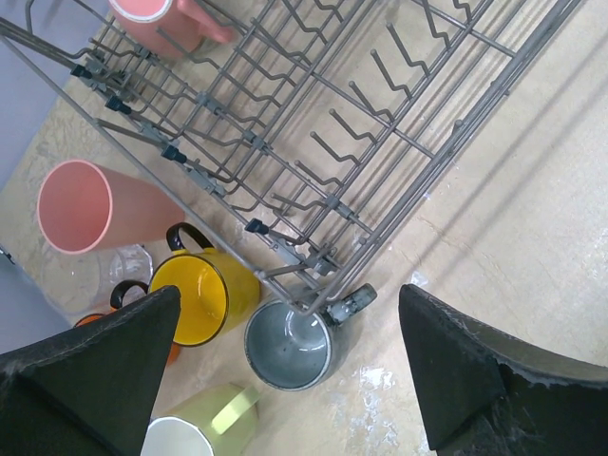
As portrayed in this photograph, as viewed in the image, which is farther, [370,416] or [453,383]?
[370,416]

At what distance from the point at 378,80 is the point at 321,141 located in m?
0.087

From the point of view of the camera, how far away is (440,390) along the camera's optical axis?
104mm

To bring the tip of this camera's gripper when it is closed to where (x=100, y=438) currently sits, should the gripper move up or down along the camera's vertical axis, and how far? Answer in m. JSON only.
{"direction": "down", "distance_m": 0.027}

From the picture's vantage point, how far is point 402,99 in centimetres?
38.0

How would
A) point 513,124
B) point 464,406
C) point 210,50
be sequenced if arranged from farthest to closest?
point 210,50 > point 513,124 > point 464,406

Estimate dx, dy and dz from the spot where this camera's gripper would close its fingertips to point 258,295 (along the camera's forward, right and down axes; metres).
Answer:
(0.266, -0.048, 0.047)

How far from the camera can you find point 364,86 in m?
0.391

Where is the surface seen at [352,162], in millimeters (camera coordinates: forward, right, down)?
(394, 47, -73)

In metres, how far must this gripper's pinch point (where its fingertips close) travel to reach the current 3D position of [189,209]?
0.160

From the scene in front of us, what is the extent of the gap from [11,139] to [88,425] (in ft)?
1.864

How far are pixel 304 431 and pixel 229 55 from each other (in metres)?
0.436

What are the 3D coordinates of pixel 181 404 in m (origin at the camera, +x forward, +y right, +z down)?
(0.352, -0.122, 0.166)

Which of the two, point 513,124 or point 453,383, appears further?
point 513,124

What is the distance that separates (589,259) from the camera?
1.093 ft

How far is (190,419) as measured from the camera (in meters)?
0.318

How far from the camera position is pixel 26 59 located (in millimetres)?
317

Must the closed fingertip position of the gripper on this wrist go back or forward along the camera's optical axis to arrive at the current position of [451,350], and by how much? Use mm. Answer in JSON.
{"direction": "back", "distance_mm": 53}

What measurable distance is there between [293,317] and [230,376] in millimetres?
111

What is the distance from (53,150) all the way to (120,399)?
1.749ft

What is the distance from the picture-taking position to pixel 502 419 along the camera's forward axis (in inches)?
2.82

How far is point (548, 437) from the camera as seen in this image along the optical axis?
0.060 metres

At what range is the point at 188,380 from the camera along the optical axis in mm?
443

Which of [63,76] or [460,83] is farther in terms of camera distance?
[63,76]

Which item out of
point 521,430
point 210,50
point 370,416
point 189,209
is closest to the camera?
point 521,430

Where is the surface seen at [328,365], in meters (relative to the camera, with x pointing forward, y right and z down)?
(0.307, 0.016, 0.112)

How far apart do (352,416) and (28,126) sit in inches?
22.19
